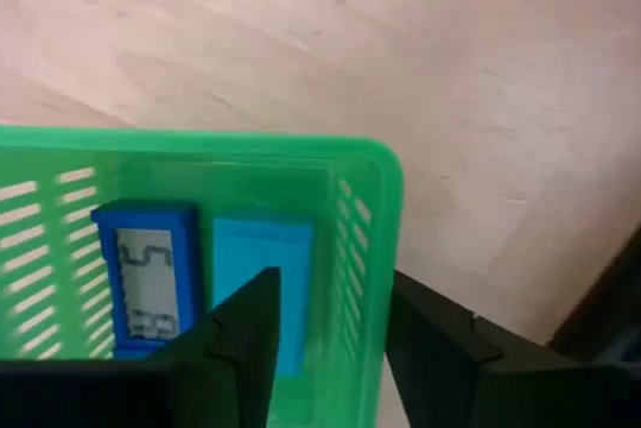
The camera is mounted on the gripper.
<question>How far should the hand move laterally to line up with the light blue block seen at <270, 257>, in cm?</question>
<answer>left by 1.7 cm</answer>
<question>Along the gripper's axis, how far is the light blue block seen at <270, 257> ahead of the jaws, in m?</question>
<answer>about 0.020 m</answer>
